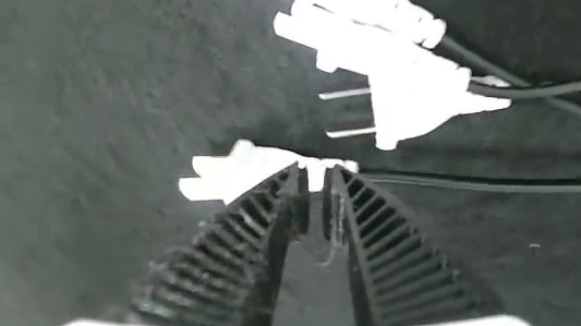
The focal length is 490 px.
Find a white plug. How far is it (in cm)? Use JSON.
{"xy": [234, 170], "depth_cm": 16.4}
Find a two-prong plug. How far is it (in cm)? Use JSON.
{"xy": [420, 105], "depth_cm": 14.4}
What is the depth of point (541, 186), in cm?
15.0
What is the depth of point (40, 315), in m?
0.21
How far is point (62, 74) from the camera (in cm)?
16.7
